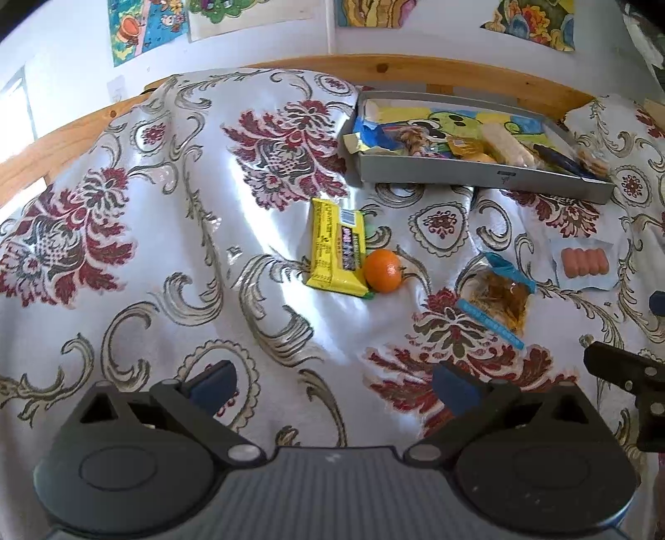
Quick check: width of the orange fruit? 3.2 cm
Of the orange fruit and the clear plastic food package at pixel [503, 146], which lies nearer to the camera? the orange fruit
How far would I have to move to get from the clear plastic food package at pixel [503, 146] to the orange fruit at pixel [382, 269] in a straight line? 24.4 cm
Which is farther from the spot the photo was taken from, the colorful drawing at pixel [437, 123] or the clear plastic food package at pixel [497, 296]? the colorful drawing
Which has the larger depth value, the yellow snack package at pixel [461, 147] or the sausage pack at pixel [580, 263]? the yellow snack package
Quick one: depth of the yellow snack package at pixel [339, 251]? 27.1 cm
